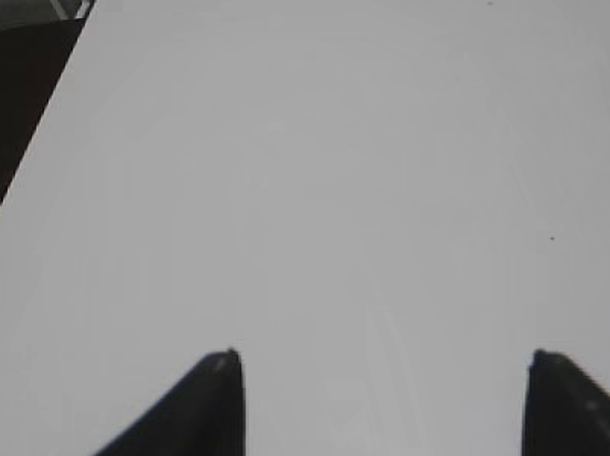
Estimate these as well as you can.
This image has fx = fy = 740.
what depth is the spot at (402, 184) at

17.2 in

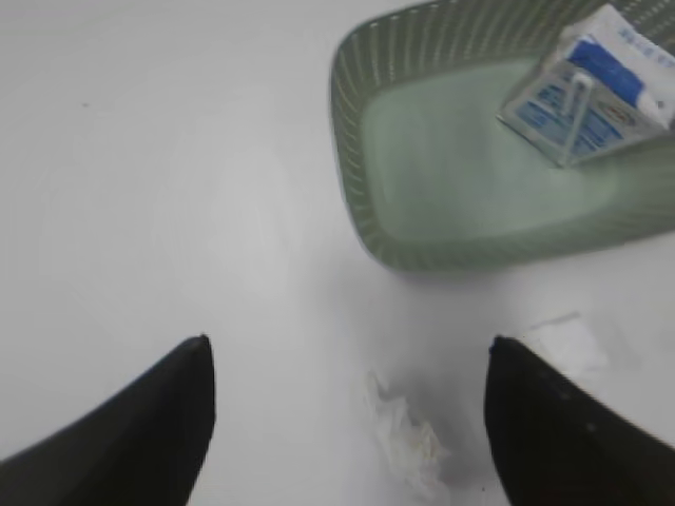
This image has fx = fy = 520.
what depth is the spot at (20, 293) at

14.0 in

